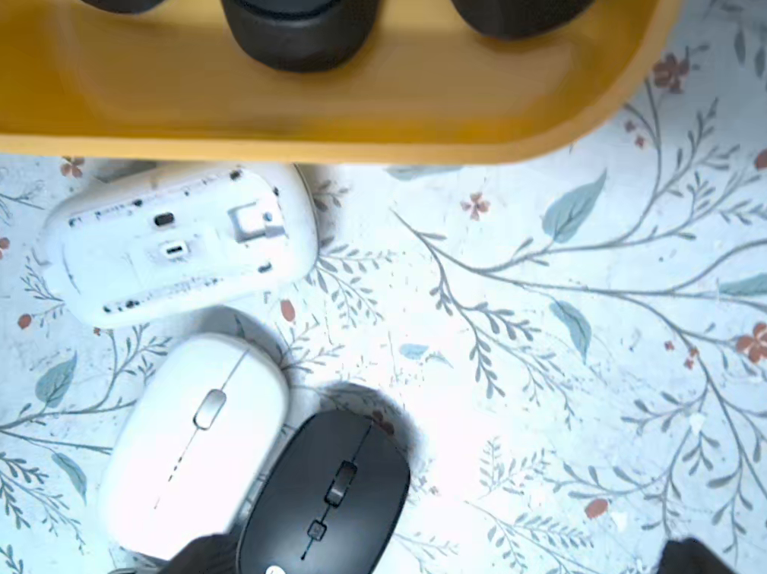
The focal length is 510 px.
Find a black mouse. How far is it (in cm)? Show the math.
Pixel: (325, 512)
Endpoints: (260, 489), (384, 551)
Size in the image = sqrt((384 - 260)^2 + (551 - 489)^2) = 139 px
True size ≈ 5.8 cm
Distance from the camera = focal length * true size / size in the image = 510 * 5.8 / 139 = 21.3 cm
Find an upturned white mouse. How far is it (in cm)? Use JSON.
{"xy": [181, 246], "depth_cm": 20.1}
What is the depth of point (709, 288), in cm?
20.7
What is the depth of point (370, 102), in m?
0.206
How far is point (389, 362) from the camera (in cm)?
22.7
